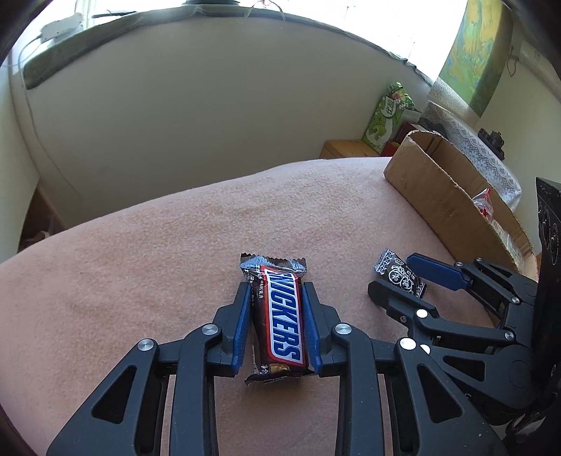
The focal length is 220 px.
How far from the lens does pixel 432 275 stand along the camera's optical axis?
0.459 ft

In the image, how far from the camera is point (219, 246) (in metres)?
0.142

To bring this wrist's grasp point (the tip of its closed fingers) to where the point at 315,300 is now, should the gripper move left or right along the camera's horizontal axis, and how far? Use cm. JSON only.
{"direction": "right", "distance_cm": 1.9}

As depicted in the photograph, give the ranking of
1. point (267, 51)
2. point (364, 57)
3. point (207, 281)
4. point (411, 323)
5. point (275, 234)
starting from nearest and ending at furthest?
point (411, 323) → point (207, 281) → point (275, 234) → point (267, 51) → point (364, 57)

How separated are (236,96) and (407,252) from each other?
1.706 ft

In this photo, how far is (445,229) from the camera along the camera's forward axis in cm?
17.5

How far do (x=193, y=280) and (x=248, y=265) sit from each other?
0.036 meters

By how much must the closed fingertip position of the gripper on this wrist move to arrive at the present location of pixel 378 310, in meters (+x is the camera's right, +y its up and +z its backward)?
(0.072, -0.020, -0.004)

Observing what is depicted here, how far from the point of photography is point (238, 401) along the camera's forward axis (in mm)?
89

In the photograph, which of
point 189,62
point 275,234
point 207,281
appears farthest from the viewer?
point 189,62

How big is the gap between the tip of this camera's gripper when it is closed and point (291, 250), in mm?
32

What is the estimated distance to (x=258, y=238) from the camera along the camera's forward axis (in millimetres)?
152

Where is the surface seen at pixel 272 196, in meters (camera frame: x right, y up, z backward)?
(-0.003, 0.030, -0.177)

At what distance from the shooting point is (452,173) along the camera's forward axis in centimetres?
25.8

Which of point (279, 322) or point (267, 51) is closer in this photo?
point (279, 322)

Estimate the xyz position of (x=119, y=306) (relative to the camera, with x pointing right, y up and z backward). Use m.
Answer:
(-0.098, -0.046, -0.102)

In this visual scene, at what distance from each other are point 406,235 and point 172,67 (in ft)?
1.716

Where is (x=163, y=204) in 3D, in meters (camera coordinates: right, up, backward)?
(-0.090, 0.023, -0.153)

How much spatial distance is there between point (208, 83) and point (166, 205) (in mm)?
418

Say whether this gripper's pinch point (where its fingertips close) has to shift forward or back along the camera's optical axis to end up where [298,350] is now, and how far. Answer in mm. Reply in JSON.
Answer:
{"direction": "back", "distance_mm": 41}

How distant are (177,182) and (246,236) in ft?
1.760

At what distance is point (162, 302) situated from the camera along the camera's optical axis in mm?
112

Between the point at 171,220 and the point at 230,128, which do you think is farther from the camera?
the point at 230,128

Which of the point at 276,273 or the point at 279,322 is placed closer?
the point at 279,322

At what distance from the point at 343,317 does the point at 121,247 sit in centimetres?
16.0

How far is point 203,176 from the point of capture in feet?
2.040

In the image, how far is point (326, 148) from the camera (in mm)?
783
